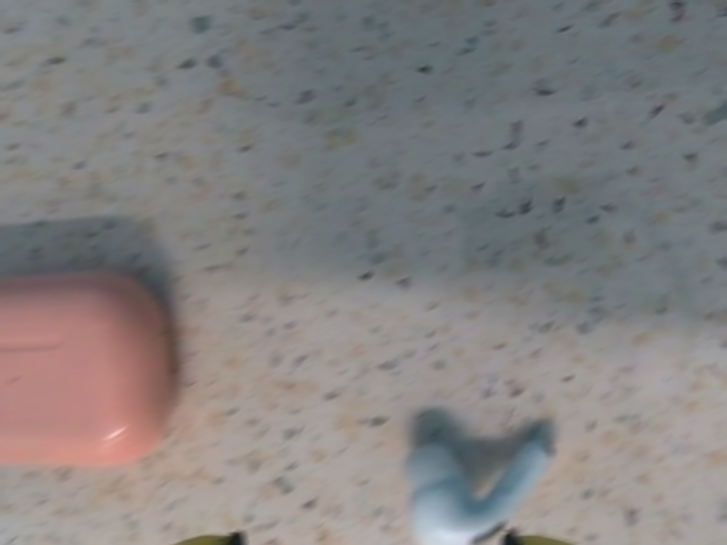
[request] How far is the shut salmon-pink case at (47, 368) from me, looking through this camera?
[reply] That's 14cm.
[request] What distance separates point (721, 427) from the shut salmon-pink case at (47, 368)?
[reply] Approximately 14cm.
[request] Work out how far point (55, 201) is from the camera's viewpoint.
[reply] It's 16cm away.
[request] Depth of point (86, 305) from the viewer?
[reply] 14cm from the camera.
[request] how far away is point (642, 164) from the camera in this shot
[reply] Roughly 13cm.
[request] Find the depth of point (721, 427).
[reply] Depth: 13cm.
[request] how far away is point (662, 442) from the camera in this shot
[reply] Close to 13cm.
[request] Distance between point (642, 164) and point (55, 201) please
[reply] Estimated: 13cm.
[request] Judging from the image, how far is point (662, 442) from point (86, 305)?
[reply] Straight line: 12cm.
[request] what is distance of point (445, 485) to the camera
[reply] Around 14cm.
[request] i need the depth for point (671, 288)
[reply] 13cm.
